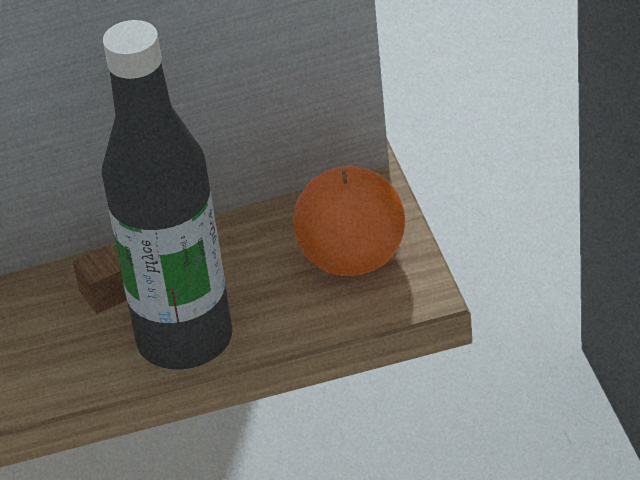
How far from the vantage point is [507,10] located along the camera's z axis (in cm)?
283.3

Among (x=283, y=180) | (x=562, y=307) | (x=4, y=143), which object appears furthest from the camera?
(x=562, y=307)

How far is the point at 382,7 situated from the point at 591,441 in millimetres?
778

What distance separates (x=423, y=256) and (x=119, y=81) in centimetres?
27.1

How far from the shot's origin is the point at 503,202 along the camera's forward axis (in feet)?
8.439

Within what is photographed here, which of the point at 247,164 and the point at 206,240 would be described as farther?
the point at 247,164

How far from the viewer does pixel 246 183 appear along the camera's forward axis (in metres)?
1.460

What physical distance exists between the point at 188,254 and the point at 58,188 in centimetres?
14.2

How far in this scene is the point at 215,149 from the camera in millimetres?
1434

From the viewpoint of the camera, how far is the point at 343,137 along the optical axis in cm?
146.1

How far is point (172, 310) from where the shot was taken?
1334 mm

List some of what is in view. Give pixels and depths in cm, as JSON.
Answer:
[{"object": "block", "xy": [100, 279], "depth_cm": 139.5}]

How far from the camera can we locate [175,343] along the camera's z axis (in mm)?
1353

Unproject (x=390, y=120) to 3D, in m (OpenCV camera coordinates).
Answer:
(0.084, -0.143, 2.696)

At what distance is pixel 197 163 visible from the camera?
4.216 feet

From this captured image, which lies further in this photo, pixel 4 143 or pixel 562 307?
pixel 562 307

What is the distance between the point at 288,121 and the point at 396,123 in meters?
1.259

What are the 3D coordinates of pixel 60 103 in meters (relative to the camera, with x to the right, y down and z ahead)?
(-0.157, -0.083, 1.372)
